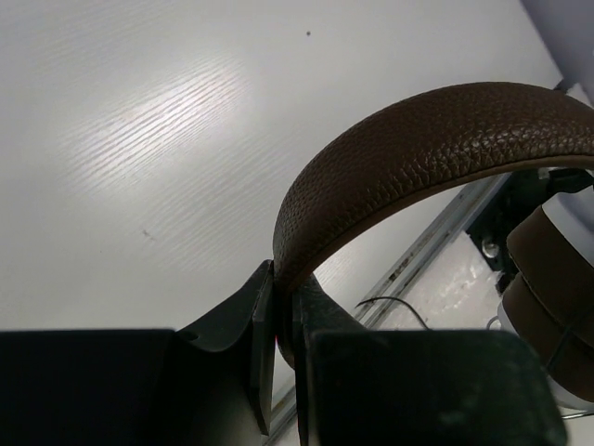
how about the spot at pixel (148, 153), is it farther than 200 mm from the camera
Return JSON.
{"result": true}
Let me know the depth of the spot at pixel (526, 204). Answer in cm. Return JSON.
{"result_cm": 45.8}
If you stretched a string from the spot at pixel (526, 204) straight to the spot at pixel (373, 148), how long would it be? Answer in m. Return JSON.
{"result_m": 0.450}
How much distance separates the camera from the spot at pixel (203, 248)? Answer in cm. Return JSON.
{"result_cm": 32.8}
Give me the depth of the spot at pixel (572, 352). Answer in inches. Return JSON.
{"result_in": 6.0}
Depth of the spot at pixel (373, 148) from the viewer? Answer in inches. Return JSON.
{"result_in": 3.8}
